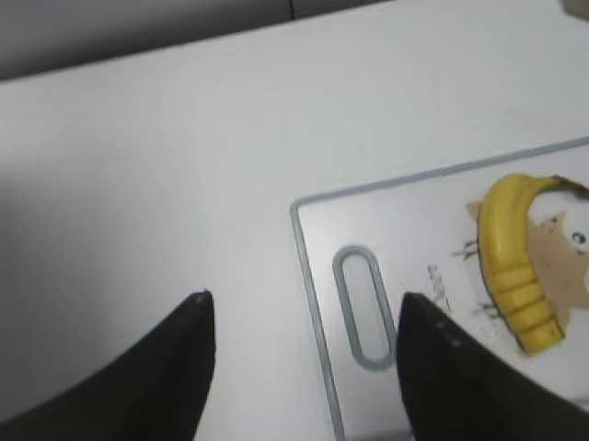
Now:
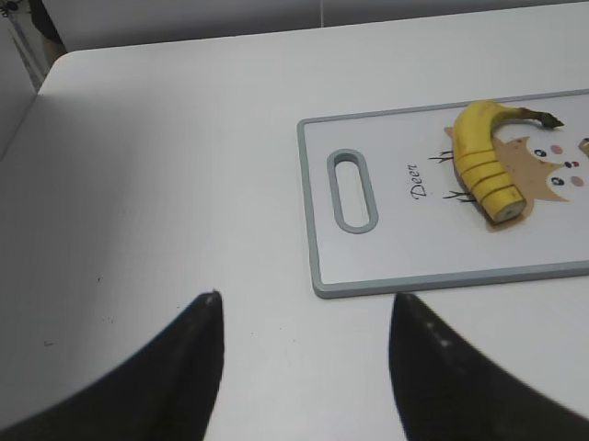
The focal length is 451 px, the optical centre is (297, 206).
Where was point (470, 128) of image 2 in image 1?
[501, 231]
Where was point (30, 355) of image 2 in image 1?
out of view
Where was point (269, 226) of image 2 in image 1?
[281, 364]
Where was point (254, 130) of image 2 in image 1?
[242, 217]
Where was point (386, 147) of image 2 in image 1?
[400, 238]
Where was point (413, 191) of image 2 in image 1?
hidden
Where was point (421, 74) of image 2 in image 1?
[433, 104]
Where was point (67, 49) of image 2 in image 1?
out of view
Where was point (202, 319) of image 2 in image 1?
on the gripper
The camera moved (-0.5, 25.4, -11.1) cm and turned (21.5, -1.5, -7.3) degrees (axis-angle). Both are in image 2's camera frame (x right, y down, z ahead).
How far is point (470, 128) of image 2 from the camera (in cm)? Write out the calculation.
Match in image 1: (501, 231)
Lens distortion: small
Without the rotation = (501, 231) rotated by (-21.5, 1.5, 7.3) degrees = (522, 446)
Parallax in y = 446 − 128 = 318 px
Pixels from centre = 446 − 206 = 240 px
Depth = (focal length × move down − pixels from centre × move ahead) ÷ parallax = (451 × 25.4 − 240 × (-11.1)) ÷ 318 = (11455.4 − (-2664)) ÷ 318 = 14119.4 ÷ 318 = 44.4 cm
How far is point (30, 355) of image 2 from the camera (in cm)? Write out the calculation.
Match in image 1: out of view, so can't triangulate
Estimated depth ≈ 36.5 cm
